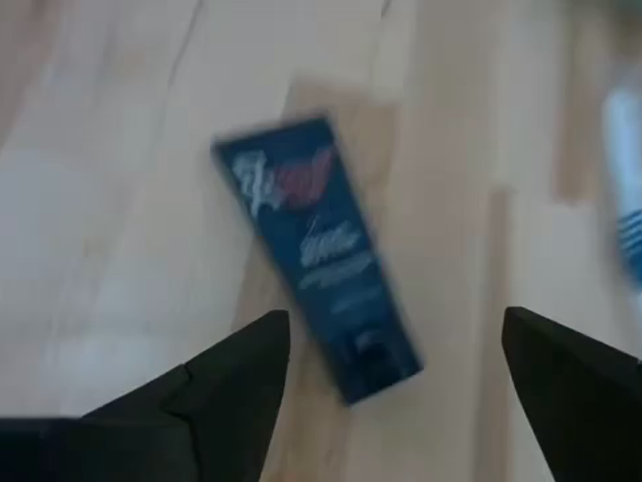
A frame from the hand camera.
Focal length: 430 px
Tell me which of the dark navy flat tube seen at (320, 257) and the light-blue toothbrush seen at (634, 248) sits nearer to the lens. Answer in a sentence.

Weighing the dark navy flat tube seen at (320, 257) against the light-blue toothbrush seen at (634, 248) for camera distance, the nearer is the dark navy flat tube.

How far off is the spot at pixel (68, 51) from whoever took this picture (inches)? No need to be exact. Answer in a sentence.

Seen from the camera, the spot at pixel (68, 51) lies at a depth of 7 in.

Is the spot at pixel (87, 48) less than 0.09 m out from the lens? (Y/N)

N.

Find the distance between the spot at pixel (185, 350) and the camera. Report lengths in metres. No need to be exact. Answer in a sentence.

In this image, the depth of the spot at pixel (185, 350) is roughly 0.15 m.

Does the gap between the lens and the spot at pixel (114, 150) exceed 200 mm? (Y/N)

N.

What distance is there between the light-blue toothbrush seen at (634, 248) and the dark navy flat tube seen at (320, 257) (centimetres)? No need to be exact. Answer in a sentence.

The light-blue toothbrush seen at (634, 248) and the dark navy flat tube seen at (320, 257) are 15 cm apart.

